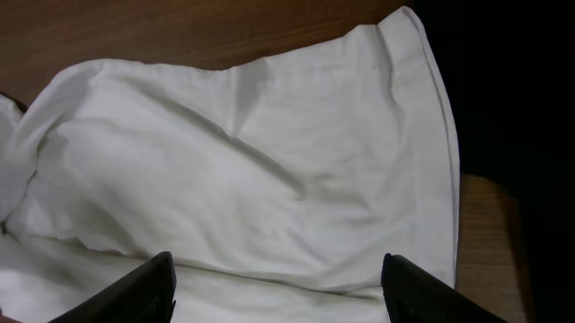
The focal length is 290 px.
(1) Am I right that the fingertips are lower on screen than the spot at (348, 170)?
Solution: yes
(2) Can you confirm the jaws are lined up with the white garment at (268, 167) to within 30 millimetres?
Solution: no
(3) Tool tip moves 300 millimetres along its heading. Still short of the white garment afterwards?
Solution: no
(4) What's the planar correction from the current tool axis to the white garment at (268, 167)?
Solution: 16 millimetres left, 43 millimetres down
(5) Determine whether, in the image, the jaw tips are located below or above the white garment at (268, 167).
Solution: below
